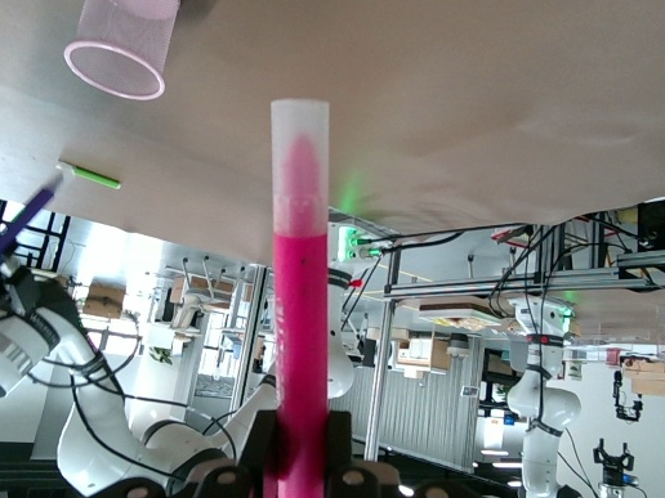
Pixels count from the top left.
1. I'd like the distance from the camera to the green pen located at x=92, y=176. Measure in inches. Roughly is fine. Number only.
42
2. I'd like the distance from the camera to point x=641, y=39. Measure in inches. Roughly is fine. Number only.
18
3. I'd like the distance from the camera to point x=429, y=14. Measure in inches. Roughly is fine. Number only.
19
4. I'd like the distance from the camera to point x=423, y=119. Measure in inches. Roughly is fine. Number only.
26
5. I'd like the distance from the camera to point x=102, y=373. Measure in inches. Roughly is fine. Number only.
28
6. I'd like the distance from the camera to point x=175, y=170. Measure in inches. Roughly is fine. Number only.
39
